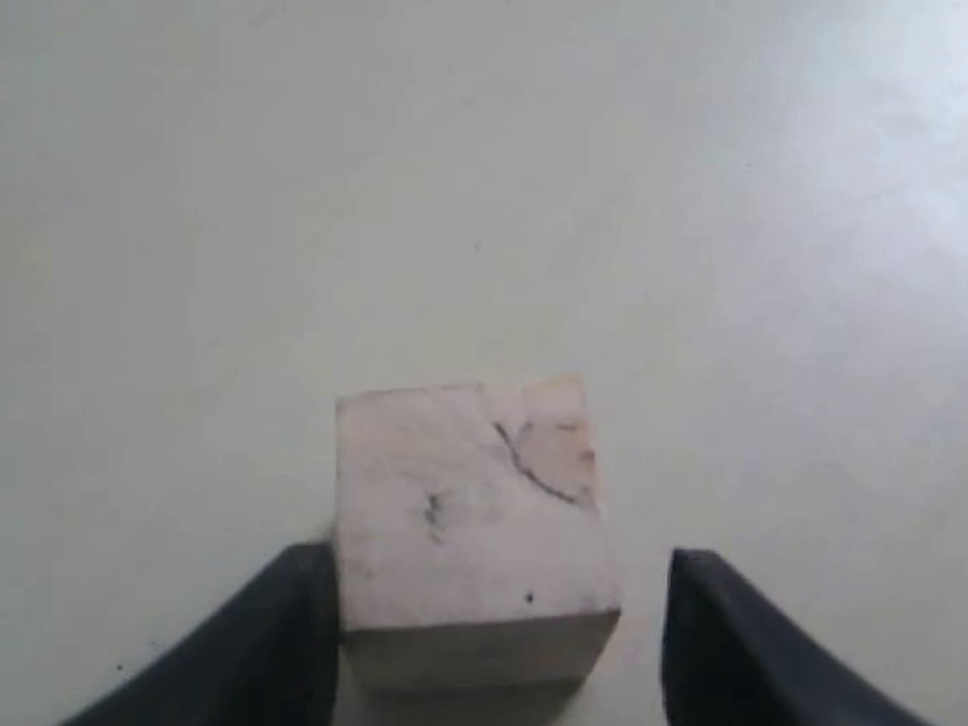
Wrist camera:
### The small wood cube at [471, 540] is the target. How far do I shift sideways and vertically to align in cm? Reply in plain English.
0.5 centimeters to the left and 1.4 centimeters up.

